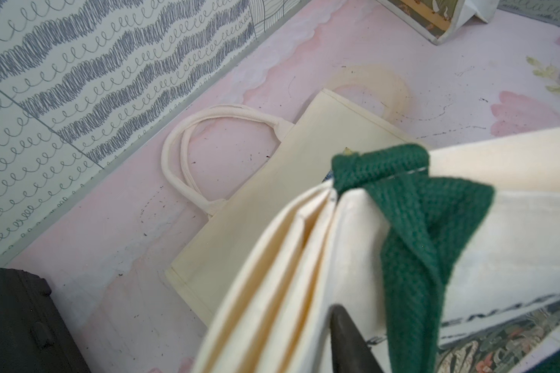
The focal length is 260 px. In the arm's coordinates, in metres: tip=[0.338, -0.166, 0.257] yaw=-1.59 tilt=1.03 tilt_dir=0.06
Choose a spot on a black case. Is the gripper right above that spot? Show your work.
Black case: at (7, 361)
Going straight down, the gripper lands at: (289, 322)
Error right in the image ≈ -0.314 m
Error up in the image ≈ -0.019 m
Image right, in the arm's axes = (cos(yaw), sin(yaw)) = (cos(-1.59), sin(-1.59)) = (-0.019, -1.000)
Image up, in the arm's axes = (-sin(yaw), cos(yaw)) = (1.000, -0.019)
Move = error right * image right + error up * image up = -0.314 * (-0.019, -1.000) + (-0.019) * (1.000, -0.019) = (-0.013, 0.314) m
Goal = tip + move = (0.338, -0.166) + (-0.013, 0.314) = (0.325, 0.148) m
Length of the move = sqrt((-0.013)^2 + 0.314^2) = 0.314 m
Lined up (within 0.02 m)? 0.314 >= 0.02, so no
